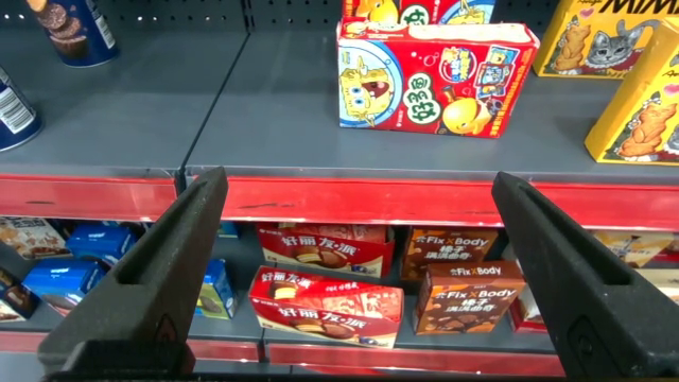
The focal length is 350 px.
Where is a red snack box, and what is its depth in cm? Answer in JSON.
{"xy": [435, 74], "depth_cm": 30.2}
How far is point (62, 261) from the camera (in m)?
0.621
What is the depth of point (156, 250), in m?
0.084
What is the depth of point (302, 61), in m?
0.432
